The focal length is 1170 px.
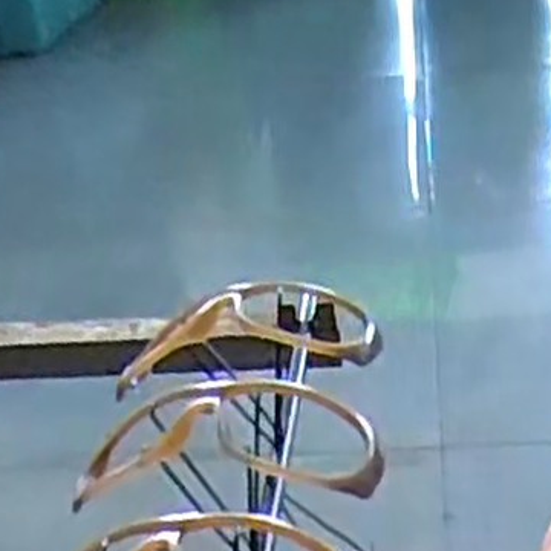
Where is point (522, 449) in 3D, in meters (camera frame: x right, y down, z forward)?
(0.245, 0.172, 1.150)

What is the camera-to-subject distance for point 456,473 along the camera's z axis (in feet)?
3.711

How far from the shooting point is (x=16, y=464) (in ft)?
3.960

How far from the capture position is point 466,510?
1.097 m

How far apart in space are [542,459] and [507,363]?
20.9 centimetres

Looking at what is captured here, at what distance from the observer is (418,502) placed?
109.2cm

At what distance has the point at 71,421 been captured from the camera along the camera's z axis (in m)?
1.191

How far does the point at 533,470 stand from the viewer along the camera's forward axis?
1131 mm

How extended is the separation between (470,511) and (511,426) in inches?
4.92

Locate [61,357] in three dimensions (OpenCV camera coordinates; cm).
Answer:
(-12.2, 4.7, 67.9)

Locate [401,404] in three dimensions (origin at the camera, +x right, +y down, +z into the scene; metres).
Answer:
(0.132, 0.135, 1.218)

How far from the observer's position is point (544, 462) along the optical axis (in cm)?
114.4

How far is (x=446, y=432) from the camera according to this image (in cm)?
116.9

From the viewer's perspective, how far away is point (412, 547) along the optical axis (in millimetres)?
1069
